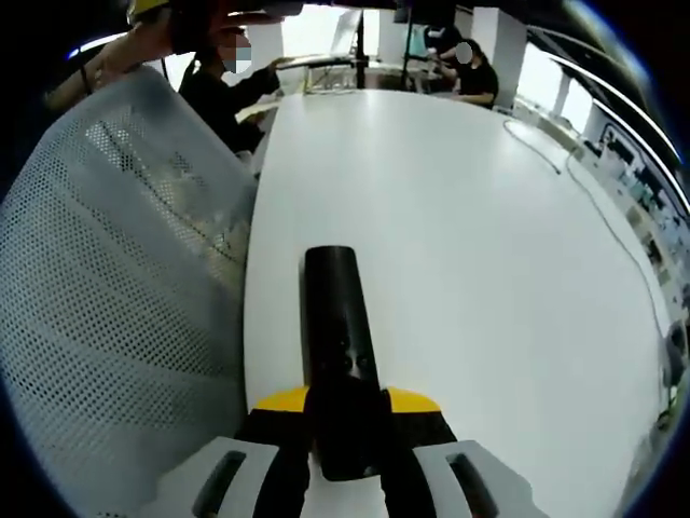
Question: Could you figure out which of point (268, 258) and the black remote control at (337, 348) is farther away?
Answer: point (268, 258)

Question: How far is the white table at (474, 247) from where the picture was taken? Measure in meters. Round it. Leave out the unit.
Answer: 0.18

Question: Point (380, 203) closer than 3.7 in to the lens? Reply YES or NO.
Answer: NO

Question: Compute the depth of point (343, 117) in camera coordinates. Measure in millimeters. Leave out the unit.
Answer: 359

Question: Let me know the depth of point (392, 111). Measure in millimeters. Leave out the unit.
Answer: 390

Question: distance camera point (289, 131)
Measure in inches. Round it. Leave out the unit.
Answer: 13

